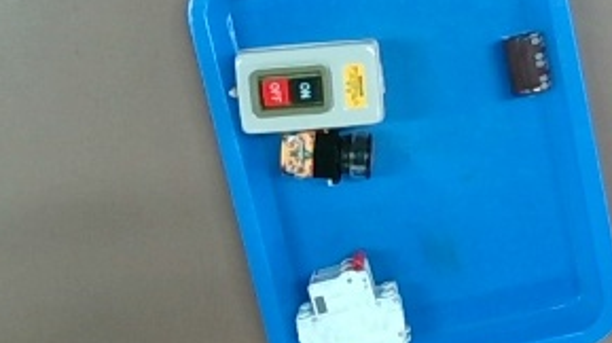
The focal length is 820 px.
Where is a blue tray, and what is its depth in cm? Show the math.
Location: (479, 212)
Endpoints: (232, 189), (588, 113)
Span in the image = √((588 − 232)² + (189 − 113)²) = 364 px
True span ≈ 25.9 cm
Depth = focal length × true span / span in the image = 820 × 25.9 / 364 = 58.3 cm
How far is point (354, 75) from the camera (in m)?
0.56
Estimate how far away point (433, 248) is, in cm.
62.6
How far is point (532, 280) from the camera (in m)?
0.63
